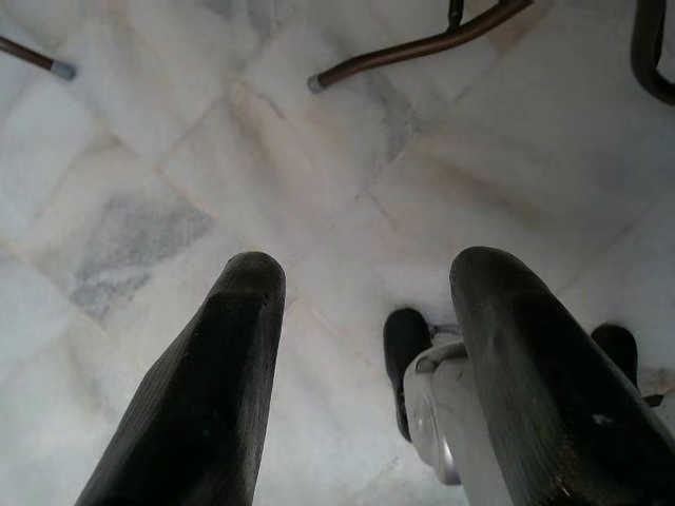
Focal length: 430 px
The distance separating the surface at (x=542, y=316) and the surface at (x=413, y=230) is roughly 575 millimeters.
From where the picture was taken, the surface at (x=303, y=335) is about 644 millimeters away.
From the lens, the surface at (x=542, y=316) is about 71 millimeters away.
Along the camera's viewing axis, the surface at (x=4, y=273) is 687 millimeters out.
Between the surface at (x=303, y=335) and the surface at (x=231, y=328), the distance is 589 millimeters.
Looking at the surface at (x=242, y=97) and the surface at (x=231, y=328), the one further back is the surface at (x=242, y=97).
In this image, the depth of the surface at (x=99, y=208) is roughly 677 millimeters.
